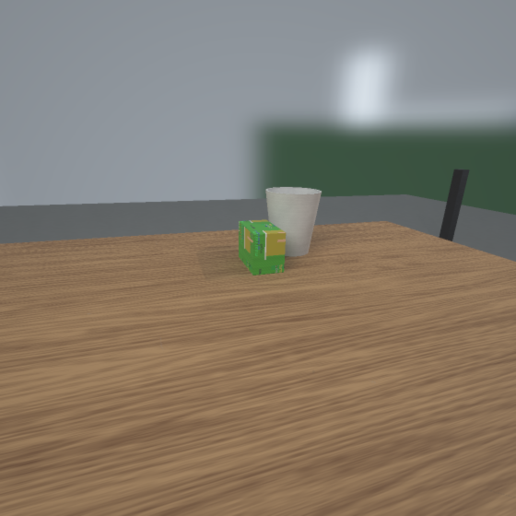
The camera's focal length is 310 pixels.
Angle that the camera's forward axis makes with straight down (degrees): 71°
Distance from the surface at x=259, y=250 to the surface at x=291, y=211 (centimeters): 9.6 cm
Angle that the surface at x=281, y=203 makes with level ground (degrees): 82°
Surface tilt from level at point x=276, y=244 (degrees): 90°
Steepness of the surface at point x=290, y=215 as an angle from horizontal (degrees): 82°
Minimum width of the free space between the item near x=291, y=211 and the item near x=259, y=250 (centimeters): 1.0 cm
